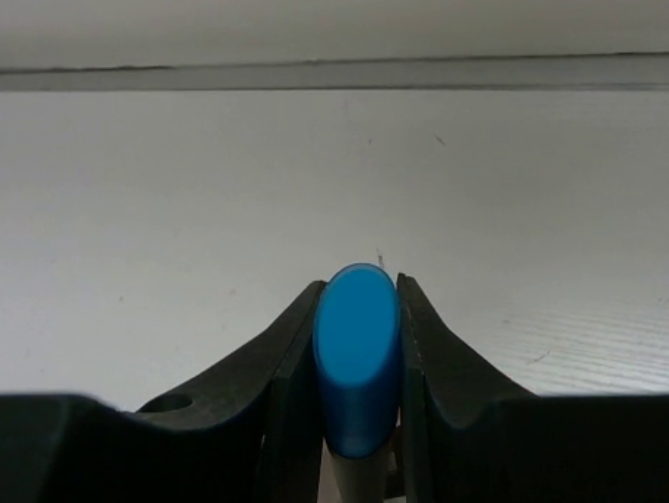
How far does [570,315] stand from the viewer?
0.28 meters

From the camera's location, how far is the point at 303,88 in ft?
1.33

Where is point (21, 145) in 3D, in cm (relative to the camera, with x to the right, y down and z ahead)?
(-26.2, -9.0, 50.1)

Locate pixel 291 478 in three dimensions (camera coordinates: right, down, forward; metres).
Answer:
(-0.006, 0.033, 0.087)

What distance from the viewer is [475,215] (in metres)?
0.32

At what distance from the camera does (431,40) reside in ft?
1.19

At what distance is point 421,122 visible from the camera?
1.156ft

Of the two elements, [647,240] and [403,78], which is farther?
[403,78]

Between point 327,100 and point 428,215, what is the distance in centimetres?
11.6

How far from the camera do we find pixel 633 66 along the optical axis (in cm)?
31.7

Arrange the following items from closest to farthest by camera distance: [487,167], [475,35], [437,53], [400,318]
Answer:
[400,318], [487,167], [475,35], [437,53]

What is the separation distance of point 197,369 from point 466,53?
260mm

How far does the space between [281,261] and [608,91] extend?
0.22 metres

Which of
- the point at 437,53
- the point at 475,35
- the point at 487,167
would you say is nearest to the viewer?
the point at 487,167

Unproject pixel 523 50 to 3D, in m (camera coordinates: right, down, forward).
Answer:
(0.119, -0.126, 0.348)

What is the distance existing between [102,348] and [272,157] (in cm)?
16.5

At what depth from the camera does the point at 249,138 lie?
40.3 centimetres

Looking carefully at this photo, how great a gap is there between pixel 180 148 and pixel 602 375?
31.7cm

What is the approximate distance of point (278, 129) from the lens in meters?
0.40

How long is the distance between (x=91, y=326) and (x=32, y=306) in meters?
0.06

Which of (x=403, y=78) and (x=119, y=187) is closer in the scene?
(x=403, y=78)

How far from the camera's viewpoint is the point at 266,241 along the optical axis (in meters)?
0.37

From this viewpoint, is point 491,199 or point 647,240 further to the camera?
point 491,199
